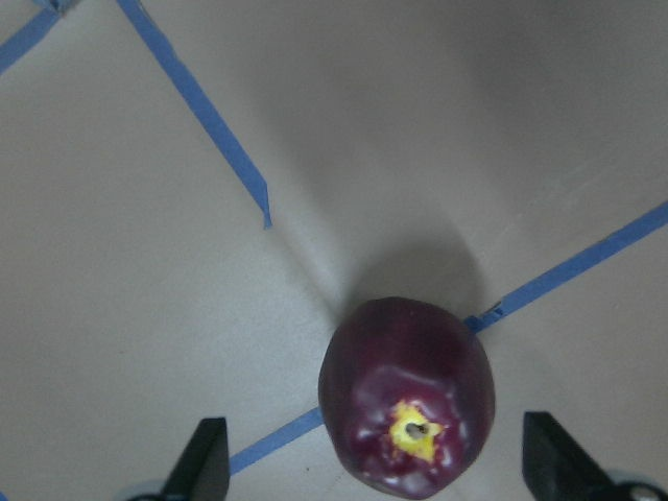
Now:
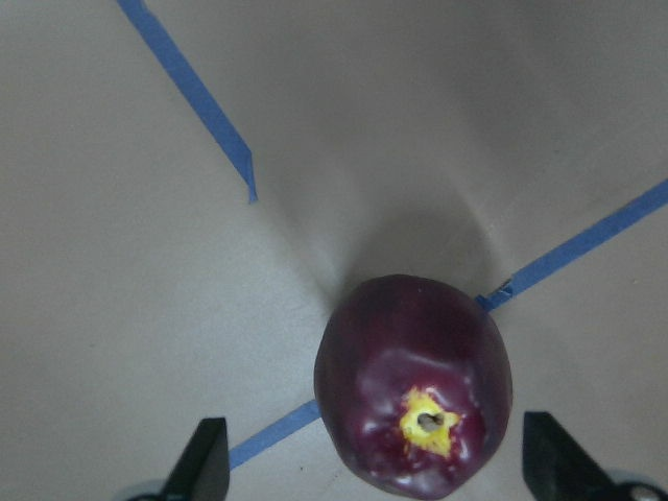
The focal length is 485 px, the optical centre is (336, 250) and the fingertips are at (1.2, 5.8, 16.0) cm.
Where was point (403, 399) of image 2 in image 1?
[392, 410]
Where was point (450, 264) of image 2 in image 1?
[444, 288]
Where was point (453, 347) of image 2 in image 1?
[438, 365]
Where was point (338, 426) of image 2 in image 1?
[337, 432]
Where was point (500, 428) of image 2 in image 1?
[480, 438]
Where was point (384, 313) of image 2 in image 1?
[379, 334]
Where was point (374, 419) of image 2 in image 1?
[367, 426]
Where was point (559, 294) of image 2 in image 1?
[546, 316]
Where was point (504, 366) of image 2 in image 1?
[487, 383]
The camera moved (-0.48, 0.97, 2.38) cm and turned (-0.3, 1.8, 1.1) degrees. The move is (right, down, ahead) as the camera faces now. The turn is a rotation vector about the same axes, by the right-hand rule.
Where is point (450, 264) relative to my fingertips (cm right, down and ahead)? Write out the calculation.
Match in image 1: (444, 288)
Lens distortion: small
Corrected for the turn = (444, 288) rotated by (0.3, -1.8, -1.1) degrees = (429, 283)
Disparity in x = 429 - 450 = -21 px
Pixels from centre = 429 - 336 = 93 px
Depth = (focal length · move right - pixels from centre · move ahead) / disparity = (485 · (-0.48) - 93 · 2.38) / (-21) = (-232.8 - 221.34) / (-21) = -454.14 / (-21) = 21.6 cm
Right of the camera = (x - centre x) · depth / focal length = (450 - 336) · 21.6 / 485 = 5.1 cm
Down from the camera = (y - centre y) · depth / focal length = (264 - 250) · 21.6 / 485 = 0.6 cm
Offset = (right, down, depth) - fingertips = (5.1, 0.6, 21.6) - (1.2, 5.8, 16.0) = (3.9, -5.2, 5.6) cm
Would closing now pinch that exact spot? no
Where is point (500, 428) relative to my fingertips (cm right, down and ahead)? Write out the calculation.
Match in image 1: (480, 438)
Lens distortion: small
Corrected for the turn = (480, 438) rotated by (0.3, -1.8, -1.1) degrees = (467, 431)
Disparity in x = 467 - 500 = -33 px
Pixels from centre = 467 - 336 = 131 px
Depth = (focal length · move right - pixels from centre · move ahead) / disparity = (485 · (-0.48) - 131 · 2.38) / (-33) = (-232.8 - 311.78) / (-33) = -544.58 / (-33) = 16.5 cm
Right of the camera = (x - centre x) · depth / focal length = (500 - 336) · 16.5 / 485 = 5.6 cm
Down from the camera = (y - centre y) · depth / focal length = (428 - 250) · 16.5 / 485 = 6.1 cm
Offset = (right, down, depth) - fingertips = (5.6, 6.1, 16.5) - (1.2, 5.8, 16.0) = (4.4, 0.3, 0.5) cm
Would closing now pinch that exact spot? maybe
